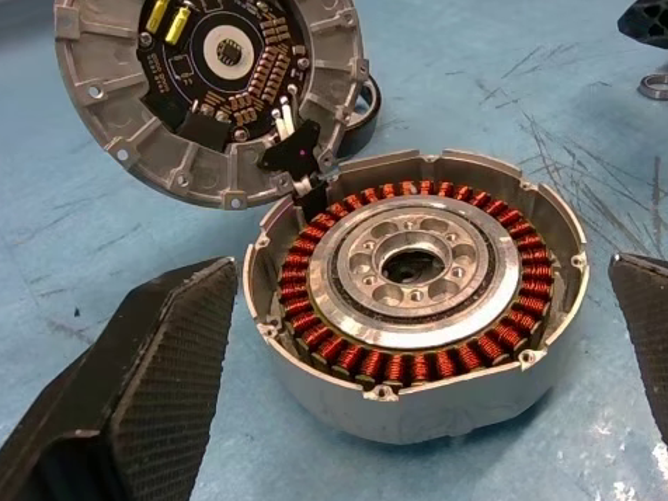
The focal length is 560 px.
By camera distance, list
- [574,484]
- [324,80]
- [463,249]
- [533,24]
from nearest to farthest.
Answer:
[574,484], [463,249], [324,80], [533,24]

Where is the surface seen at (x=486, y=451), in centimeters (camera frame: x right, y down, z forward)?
(4.0, 5.3, 14.4)

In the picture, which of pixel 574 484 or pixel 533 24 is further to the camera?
pixel 533 24

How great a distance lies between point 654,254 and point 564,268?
0.172 feet

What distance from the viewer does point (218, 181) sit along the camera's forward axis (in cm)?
16.9

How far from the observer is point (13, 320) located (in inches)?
8.09

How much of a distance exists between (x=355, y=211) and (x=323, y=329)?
0.150ft

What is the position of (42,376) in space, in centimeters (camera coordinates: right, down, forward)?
(-9.3, 4.0, 18.5)

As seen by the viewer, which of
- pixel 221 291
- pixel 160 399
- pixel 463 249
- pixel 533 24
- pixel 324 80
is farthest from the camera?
pixel 533 24

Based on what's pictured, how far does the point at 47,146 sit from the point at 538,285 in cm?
25.8

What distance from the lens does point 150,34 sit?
156mm

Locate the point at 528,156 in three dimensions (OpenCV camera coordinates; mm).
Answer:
(84, -40, 231)

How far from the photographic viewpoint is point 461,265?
0.15 meters

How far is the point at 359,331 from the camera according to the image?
145mm

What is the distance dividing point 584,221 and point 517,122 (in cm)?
7.2

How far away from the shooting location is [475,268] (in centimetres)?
15.2

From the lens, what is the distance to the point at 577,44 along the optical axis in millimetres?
299

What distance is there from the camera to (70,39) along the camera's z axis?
14.2 centimetres

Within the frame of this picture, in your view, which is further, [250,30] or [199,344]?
[250,30]

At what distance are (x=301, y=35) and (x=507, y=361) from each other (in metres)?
0.12

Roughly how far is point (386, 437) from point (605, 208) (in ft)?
0.41

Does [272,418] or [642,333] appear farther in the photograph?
[272,418]

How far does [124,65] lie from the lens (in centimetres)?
15.0
